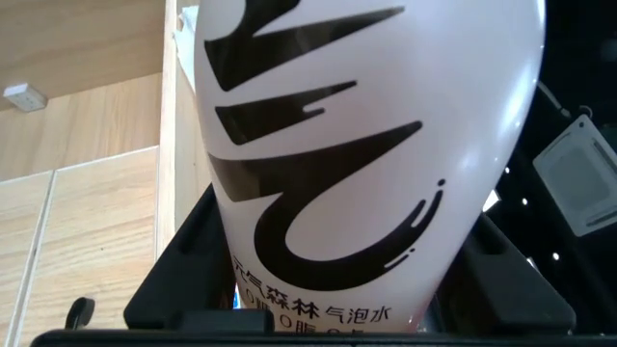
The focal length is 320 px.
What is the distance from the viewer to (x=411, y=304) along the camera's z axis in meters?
0.08

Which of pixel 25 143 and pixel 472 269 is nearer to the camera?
pixel 472 269

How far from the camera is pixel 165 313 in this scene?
0.07 meters

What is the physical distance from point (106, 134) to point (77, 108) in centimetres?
20.3

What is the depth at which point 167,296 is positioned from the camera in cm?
6.9

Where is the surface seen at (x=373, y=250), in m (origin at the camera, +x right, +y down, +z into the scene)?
(0.014, 0.016, 0.066)

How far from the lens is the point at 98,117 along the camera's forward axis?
3.561 ft

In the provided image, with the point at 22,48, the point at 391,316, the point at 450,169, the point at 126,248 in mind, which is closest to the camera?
the point at 450,169

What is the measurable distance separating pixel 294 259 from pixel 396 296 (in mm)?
27

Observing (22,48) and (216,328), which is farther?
(22,48)

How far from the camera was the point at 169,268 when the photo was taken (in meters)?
0.08

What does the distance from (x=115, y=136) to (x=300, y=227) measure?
117.4 cm

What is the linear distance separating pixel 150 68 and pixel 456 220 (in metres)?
1.26

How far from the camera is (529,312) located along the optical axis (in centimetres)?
6.5

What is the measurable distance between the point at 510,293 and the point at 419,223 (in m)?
0.03

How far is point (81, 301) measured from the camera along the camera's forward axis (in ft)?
0.95

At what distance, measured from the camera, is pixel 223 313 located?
6.4 centimetres

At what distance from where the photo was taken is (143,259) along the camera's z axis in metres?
0.30

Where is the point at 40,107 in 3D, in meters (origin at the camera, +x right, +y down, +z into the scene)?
(-0.978, -0.250, 1.153)

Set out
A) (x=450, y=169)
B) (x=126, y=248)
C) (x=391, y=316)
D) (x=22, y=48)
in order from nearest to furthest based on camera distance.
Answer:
(x=450, y=169)
(x=391, y=316)
(x=126, y=248)
(x=22, y=48)

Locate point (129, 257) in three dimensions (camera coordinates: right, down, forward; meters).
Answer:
(-0.171, 0.080, 0.304)
